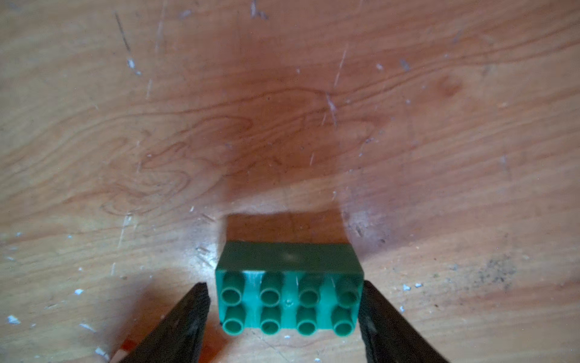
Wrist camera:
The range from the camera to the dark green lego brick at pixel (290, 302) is 9.0 centimeters.
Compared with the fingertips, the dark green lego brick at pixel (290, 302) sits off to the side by 0.2 centimeters to the right.
